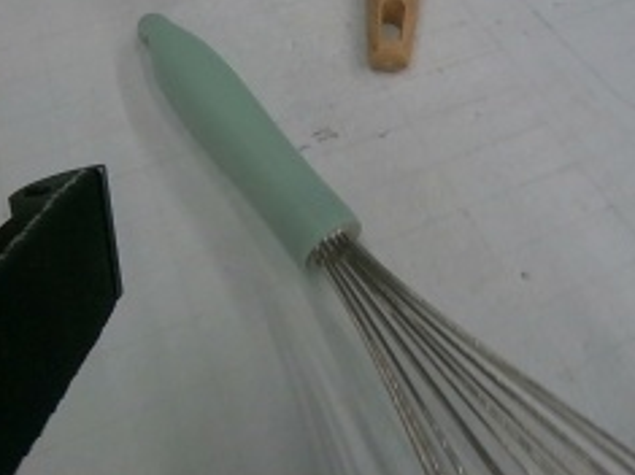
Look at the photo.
In the image, which direction should the whisk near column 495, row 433 be nudged to increase its distance from the pale green handle, right or left? -> right
In the camera image, is it false that the whisk isn't on the pale green handle's left? -> no
Sliding a ruler held flat across the picture from its top edge downward, which of the pale green handle or the whisk does the ruler reach first? -> the pale green handle
